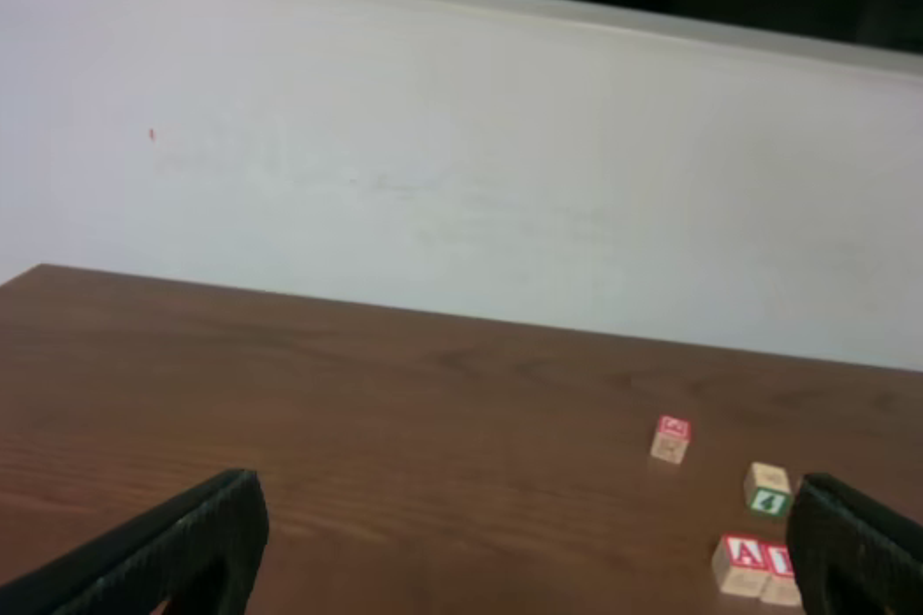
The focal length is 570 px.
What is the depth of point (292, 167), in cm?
69.4
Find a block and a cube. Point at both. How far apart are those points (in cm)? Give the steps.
Block: at (739, 563), depth ≈ 41.7 cm
Cube: at (672, 431), depth ≈ 53.9 cm
Difference in the image plane ≈ 7.2 cm
Depth difference = 53.9 - 41.7 = 12.2 cm
Distance = sqrt(difference in the image plane^2 + depth difference^2) = sqrt(7.2^2 + 12.2^2) = 14.2 cm
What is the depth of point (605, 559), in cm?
44.0
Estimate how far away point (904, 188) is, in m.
0.695
